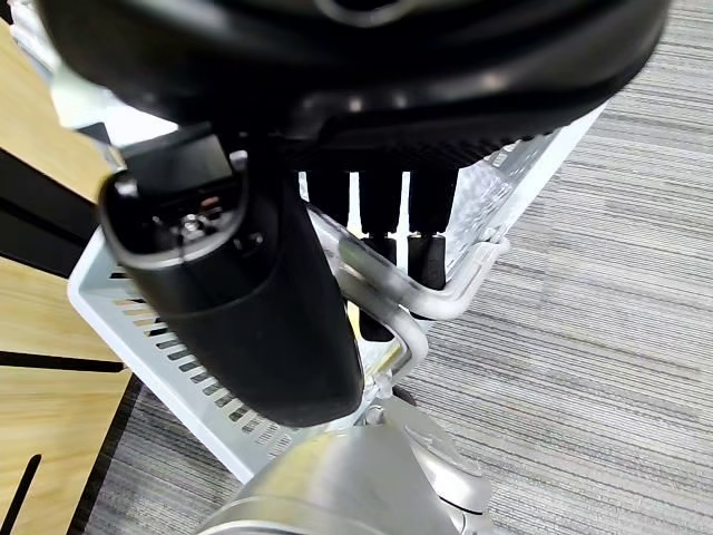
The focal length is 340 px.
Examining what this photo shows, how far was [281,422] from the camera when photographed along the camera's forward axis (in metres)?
0.09

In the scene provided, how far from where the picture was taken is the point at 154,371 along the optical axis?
29.6cm

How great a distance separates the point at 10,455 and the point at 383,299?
1.859 feet

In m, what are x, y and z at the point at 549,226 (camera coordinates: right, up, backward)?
(0.349, 0.090, -0.607)

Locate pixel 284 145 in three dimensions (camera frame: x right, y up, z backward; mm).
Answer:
(-12, 21, -55)

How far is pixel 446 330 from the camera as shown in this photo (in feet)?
1.90

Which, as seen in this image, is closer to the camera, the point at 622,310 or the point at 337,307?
the point at 337,307

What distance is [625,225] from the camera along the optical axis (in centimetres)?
59.0

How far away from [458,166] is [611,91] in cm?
3.5

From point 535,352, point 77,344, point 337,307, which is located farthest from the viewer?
point 535,352

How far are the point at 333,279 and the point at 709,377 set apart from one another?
712 millimetres

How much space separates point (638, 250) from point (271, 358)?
28.24 inches

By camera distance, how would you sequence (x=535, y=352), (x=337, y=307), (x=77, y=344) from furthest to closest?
(x=535, y=352) > (x=77, y=344) > (x=337, y=307)

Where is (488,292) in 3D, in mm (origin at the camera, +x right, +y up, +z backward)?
(232, -27, -587)

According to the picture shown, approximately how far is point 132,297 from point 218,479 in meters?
0.38

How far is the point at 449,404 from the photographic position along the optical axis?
543 mm

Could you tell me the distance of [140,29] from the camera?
0.125ft

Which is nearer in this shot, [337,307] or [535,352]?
[337,307]

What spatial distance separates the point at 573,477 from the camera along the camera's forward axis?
1.613ft

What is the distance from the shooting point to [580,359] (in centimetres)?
53.6

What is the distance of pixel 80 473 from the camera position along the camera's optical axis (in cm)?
51.0

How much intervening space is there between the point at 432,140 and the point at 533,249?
24.51 inches

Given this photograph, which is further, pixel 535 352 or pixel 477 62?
pixel 535 352
